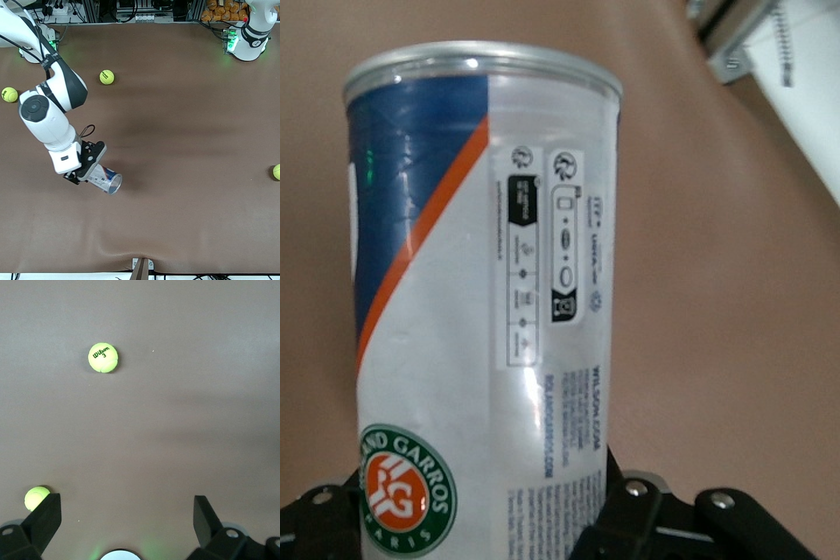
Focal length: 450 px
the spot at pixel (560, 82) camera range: 3.7 inches.
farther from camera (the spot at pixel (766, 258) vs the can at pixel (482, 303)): The spot at pixel (766, 258).
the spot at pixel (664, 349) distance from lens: 14.4 inches.
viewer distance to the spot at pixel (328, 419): 12.4 inches.
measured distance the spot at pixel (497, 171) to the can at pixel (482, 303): 1.1 inches.
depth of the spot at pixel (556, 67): 3.7 inches.
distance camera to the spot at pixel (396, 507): 3.7 inches.
